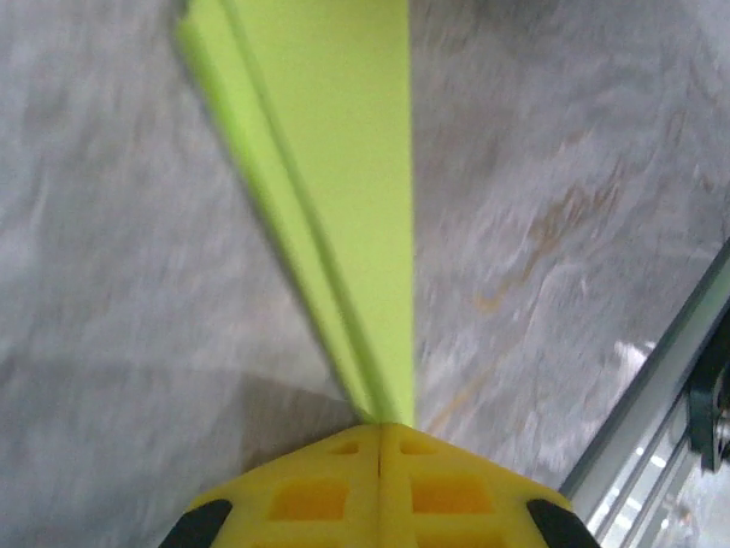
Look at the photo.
The z-distance from the camera to point column 23, row 52 is 52 millimeters.
The z-distance from the camera to point column 692, row 131 is 177 millimeters.
The z-distance from the camera to point column 243, row 351 is 74 millimeters.
The z-distance from the camera to point column 519, row 420 is 130 millimeters.
The z-distance from the camera to point column 158, row 88 is 61 millimeters.
The z-distance from the camera to point column 571, row 200 is 129 millimeters.
